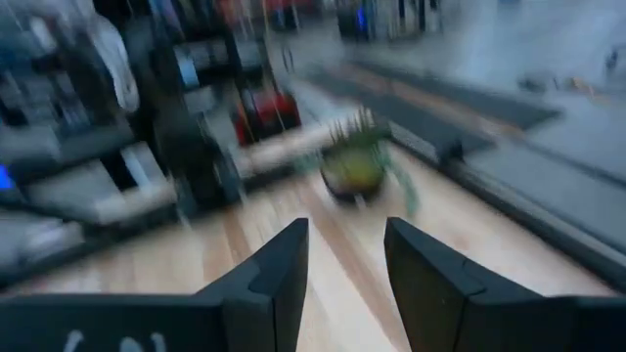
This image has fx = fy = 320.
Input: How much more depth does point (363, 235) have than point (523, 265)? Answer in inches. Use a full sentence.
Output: The depth of point (363, 235) exceeds that of point (523, 265) by 3.5 in.
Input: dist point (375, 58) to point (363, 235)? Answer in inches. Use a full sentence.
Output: From point (375, 58) to point (363, 235) it is 161.5 in.
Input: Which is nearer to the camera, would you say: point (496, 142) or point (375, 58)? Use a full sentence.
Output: Weighing point (496, 142) against point (375, 58) for camera distance, the nearer is point (496, 142).
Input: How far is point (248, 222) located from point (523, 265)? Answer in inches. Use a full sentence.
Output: The real-world distance between point (248, 222) and point (523, 265) is approximately 15.4 in.
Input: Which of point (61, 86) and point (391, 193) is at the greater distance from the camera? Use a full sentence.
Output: Looking at point (61, 86) and point (391, 193), the one further back is point (391, 193).
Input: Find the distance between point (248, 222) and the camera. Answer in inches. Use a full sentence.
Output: From where the picture was taken, point (248, 222) is about 20.8 in away.
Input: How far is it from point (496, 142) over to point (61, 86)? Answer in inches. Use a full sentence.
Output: The segment joining point (496, 142) and point (61, 86) has a length of 91.9 in.
